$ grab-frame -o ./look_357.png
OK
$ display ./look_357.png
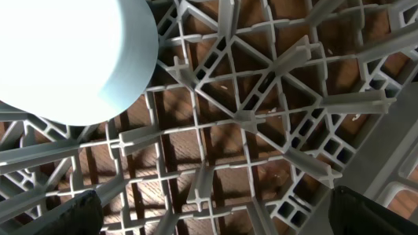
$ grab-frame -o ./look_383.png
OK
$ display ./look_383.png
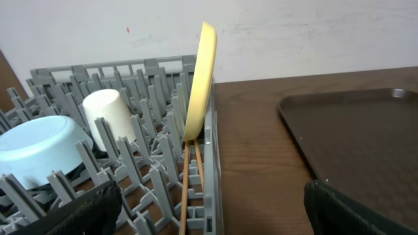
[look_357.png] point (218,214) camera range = 212 mm
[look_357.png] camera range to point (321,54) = 211 mm
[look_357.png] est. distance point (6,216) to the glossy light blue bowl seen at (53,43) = 136 mm
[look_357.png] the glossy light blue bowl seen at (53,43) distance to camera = 142 mm
